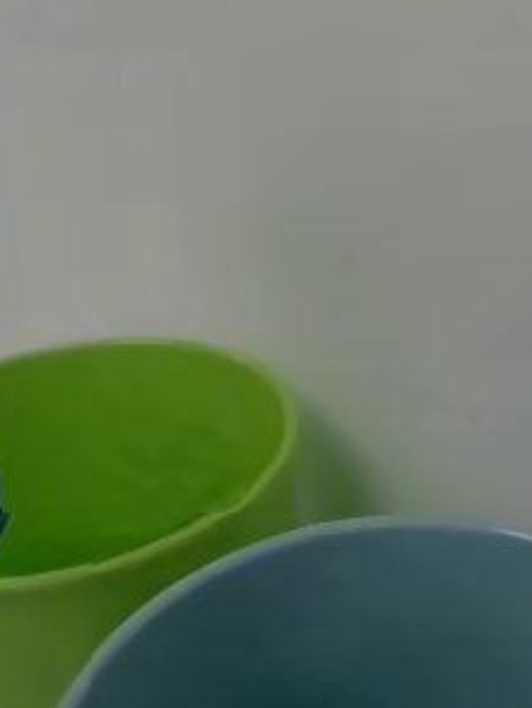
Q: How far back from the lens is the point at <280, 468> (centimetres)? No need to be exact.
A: The point at <280, 468> sits about 33 centimetres away.
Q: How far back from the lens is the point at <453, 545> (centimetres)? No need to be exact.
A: The point at <453, 545> sits about 29 centimetres away.
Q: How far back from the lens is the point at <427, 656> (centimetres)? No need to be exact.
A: The point at <427, 656> sits about 30 centimetres away.
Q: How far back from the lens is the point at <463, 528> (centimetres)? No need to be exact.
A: The point at <463, 528> sits about 28 centimetres away.
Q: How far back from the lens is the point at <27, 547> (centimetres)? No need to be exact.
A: The point at <27, 547> sits about 44 centimetres away.
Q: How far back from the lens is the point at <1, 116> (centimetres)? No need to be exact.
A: The point at <1, 116> sits about 53 centimetres away.
